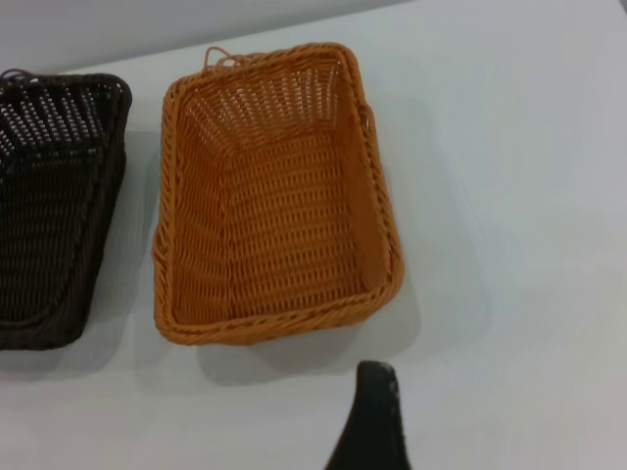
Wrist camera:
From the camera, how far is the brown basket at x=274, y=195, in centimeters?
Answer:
60.4 centimeters
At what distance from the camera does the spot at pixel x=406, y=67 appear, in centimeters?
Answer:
67.2 centimeters
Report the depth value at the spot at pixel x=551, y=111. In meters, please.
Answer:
0.601 meters
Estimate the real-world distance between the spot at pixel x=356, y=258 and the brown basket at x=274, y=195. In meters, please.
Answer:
0.116 meters
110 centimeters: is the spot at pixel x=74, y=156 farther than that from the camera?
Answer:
no
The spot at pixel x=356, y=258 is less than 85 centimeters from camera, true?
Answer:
yes
